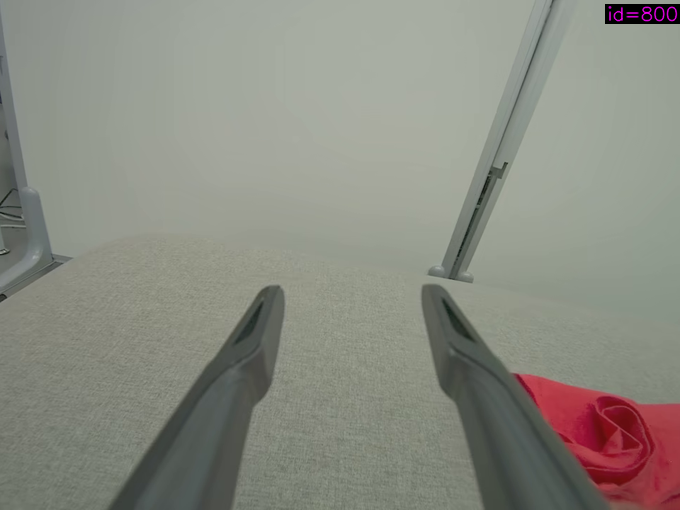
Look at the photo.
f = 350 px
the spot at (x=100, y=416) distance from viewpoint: 21.2cm
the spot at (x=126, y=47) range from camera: 68.1cm
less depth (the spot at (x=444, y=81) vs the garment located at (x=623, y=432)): the garment located at (x=623, y=432)
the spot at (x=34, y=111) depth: 73.8cm
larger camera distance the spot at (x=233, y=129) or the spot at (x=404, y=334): the spot at (x=233, y=129)
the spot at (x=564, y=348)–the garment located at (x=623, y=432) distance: 16.1cm
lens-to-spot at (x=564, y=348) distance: 35.3cm
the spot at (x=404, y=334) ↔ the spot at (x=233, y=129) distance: 59.7cm
